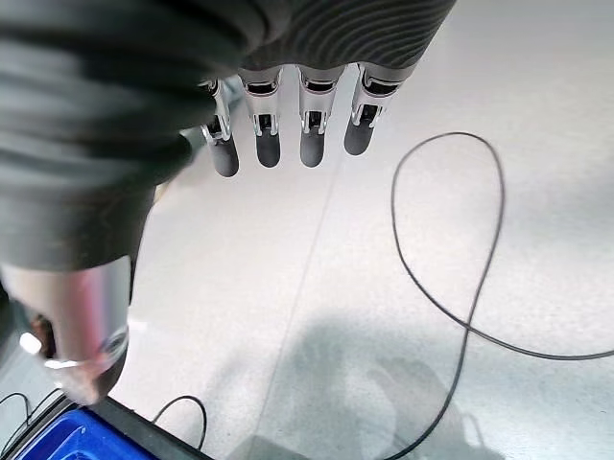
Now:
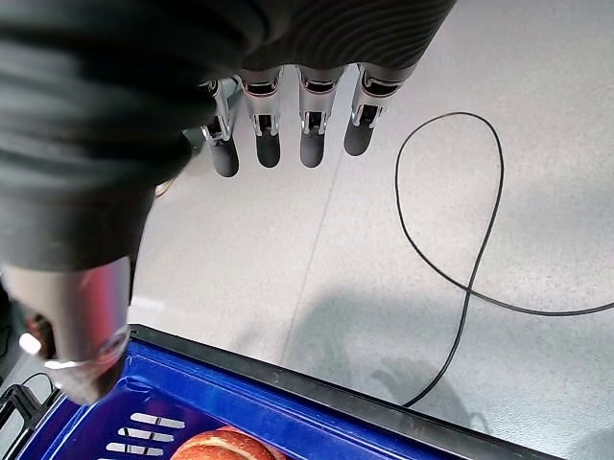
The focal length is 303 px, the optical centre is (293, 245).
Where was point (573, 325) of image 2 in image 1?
[580, 372]
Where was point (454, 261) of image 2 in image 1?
[452, 293]
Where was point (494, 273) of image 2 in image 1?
[495, 309]
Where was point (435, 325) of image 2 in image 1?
[431, 363]
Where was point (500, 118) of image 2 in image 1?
[500, 140]
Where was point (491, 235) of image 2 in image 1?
[492, 266]
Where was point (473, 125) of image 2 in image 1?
[472, 145]
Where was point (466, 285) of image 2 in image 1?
[465, 320]
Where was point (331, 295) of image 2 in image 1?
[322, 323]
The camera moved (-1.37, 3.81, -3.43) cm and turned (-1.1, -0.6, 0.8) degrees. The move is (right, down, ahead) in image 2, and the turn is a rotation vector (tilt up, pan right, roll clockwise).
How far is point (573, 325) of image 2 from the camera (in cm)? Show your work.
Match in image 1: (580, 372)
Lens distortion: small
Without the rotation = (580, 372) rotated by (1.1, 0.6, -0.8) degrees = (586, 362)
Disparity in y = 362 − 325 = 37 px
Pixels from centre = 362 − 245 = 117 px
Depth = (focal length × move down − pixels from centre × move ahead) / disparity = (303 × 3.81 − 117 × (-3.43)) / 37 = (1154.43 − (-401.31)) / 37 = 1555.74 / 37 = 42.0 cm
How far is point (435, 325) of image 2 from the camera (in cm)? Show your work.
Match in image 1: (431, 363)
Lens distortion: small
Without the rotation = (431, 363) rotated by (1.1, 0.6, -0.8) degrees = (435, 355)
Disparity in y = 355 − 325 = 30 px
Pixels from centre = 355 − 245 = 110 px
Depth = (focal length × move down − pixels from centre × move ahead) / disparity = (303 × 3.81 − 110 × (-3.43)) / 30 = (1154.43 − (-377.3)) / 30 = 1531.73 / 30 = 51.1 cm
